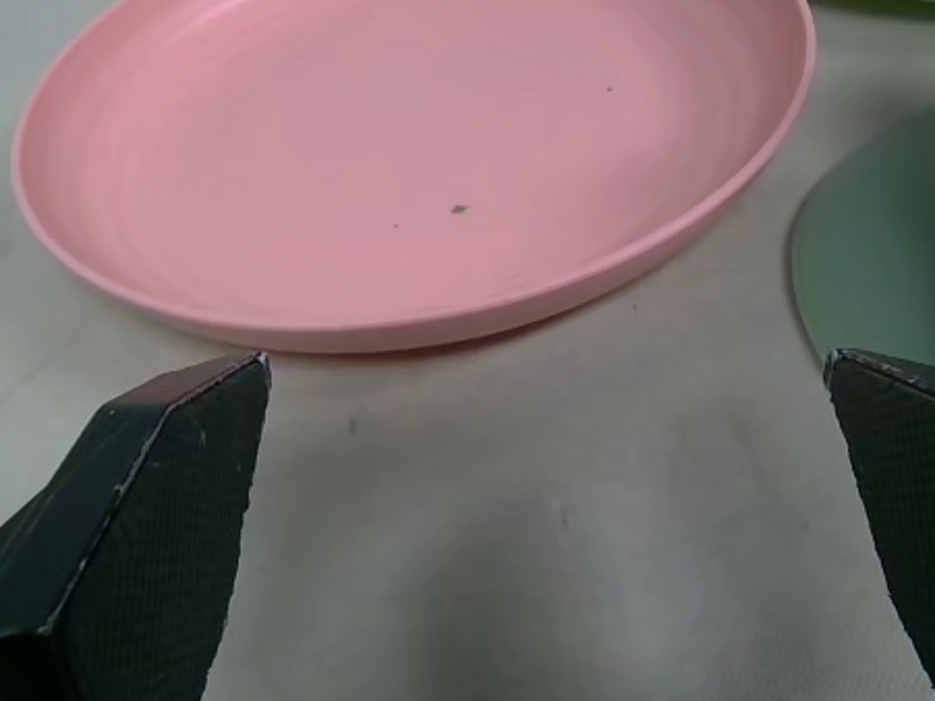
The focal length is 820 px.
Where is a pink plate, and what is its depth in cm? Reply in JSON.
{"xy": [415, 119], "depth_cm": 22.2}
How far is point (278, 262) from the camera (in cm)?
18.8
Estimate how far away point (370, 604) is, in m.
0.134
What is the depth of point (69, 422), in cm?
16.9
